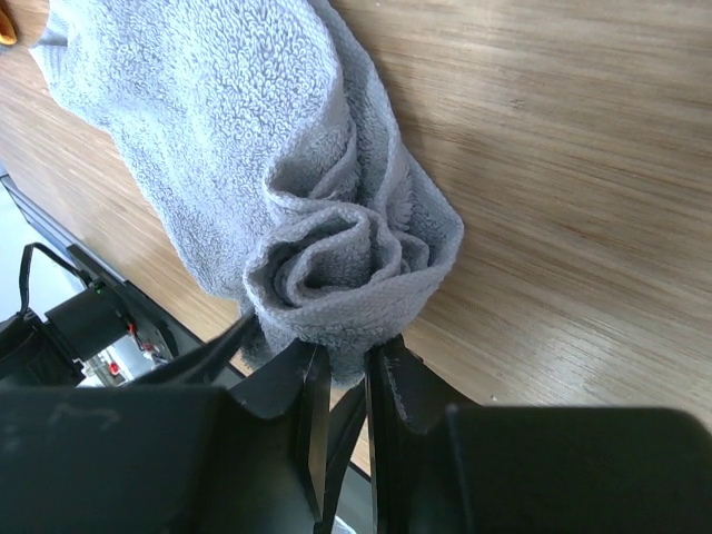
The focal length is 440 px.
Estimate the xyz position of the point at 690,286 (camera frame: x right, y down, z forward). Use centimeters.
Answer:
(6.6, 0.4, 8.5)

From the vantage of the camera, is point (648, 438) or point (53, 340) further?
point (53, 340)

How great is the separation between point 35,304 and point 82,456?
835mm

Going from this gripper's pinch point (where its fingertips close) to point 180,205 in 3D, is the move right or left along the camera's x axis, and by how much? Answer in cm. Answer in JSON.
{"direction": "left", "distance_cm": 7.1}

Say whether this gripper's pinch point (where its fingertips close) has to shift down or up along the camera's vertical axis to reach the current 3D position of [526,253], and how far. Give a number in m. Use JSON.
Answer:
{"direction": "up", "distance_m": 0.021}

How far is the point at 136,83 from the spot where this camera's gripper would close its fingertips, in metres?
0.11

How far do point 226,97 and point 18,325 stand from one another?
381 mm

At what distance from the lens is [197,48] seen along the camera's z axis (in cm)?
12.7

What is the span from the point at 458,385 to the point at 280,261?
3.21 inches

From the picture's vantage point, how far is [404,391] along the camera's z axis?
0.265ft

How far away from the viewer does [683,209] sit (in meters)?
0.08

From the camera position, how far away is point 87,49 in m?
0.16

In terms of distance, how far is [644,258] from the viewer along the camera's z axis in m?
0.09

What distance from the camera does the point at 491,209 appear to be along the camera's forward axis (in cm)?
10.6

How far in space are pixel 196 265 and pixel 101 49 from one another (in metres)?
0.09

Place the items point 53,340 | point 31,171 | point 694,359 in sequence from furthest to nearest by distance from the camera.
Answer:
point 31,171
point 53,340
point 694,359

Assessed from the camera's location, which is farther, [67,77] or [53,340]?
[53,340]

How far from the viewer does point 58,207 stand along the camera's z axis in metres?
0.45

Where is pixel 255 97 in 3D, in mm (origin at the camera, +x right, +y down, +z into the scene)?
(-29, -48, 124)

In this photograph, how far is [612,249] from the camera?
0.09 meters

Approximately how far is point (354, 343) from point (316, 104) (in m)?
0.06

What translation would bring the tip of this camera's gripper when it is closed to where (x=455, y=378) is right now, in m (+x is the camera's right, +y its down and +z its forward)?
(0.038, 0.022, 0.005)

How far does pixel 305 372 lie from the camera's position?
9.1 centimetres

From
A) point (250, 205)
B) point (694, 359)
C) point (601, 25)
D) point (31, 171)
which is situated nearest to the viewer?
point (601, 25)

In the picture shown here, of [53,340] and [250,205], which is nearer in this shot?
[250,205]

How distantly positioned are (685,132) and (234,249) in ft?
0.48

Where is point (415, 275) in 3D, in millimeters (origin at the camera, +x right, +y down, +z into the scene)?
(14, 2, 105)
